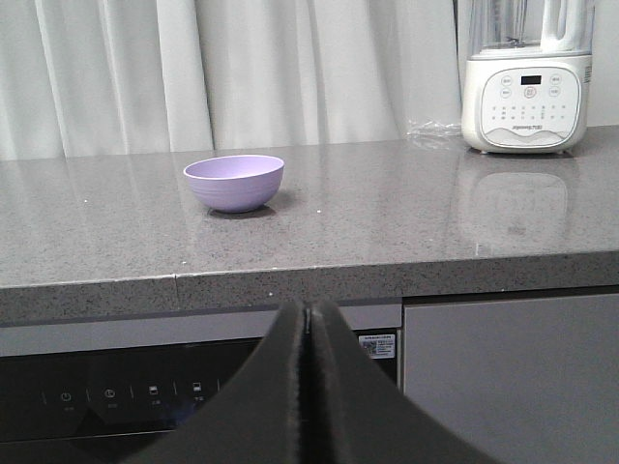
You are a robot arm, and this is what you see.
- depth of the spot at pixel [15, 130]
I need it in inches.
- around 41.3 inches
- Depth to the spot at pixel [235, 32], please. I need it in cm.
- around 101.9 centimetres
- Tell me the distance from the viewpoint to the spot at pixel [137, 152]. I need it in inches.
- around 42.0 inches
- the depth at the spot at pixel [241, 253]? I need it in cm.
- around 50.9 centimetres
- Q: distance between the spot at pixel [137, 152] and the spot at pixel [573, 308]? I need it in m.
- around 0.894 metres
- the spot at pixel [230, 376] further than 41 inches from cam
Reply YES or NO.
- NO
